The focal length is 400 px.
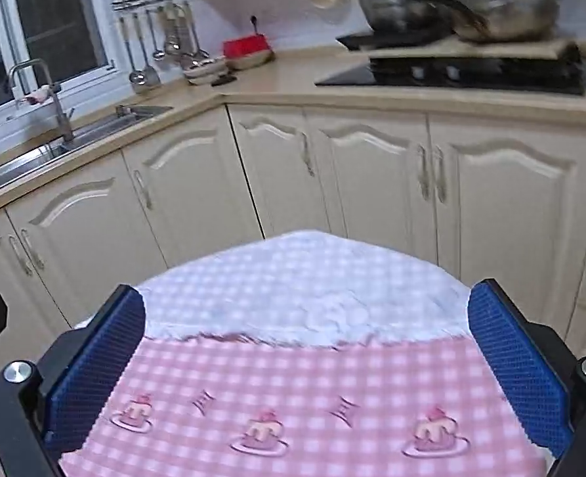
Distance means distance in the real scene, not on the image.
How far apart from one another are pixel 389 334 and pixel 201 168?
3.797ft

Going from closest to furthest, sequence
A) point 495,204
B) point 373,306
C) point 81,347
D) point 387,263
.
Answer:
point 81,347 < point 373,306 < point 387,263 < point 495,204

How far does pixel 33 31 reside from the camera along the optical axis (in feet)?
4.540

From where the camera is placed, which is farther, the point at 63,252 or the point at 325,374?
the point at 63,252

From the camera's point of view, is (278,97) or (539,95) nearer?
(539,95)

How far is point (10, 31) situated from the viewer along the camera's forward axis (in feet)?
4.252

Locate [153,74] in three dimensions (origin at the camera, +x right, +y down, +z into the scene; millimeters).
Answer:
(-674, -759, 1741)

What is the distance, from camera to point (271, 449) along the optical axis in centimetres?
33.5

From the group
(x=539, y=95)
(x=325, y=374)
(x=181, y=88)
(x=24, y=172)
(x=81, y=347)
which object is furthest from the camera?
(x=181, y=88)

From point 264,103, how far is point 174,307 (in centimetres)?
90.7

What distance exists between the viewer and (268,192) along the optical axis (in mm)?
1514

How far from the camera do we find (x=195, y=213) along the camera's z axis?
1.465 m

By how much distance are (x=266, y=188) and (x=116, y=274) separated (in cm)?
63.3

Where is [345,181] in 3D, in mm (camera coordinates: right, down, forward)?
(155, -168, 1182)

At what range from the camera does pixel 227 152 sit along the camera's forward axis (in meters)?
1.489

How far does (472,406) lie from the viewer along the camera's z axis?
31.6cm

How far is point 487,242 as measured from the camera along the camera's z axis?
92.8 centimetres

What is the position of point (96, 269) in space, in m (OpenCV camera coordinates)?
(-0.657, 0.122, 1.250)

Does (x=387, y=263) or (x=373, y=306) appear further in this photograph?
(x=387, y=263)

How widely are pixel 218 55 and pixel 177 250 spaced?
110.6cm

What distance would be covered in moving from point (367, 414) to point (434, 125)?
2.346ft

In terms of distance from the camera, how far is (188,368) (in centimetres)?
44.1

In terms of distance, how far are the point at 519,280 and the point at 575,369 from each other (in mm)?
992
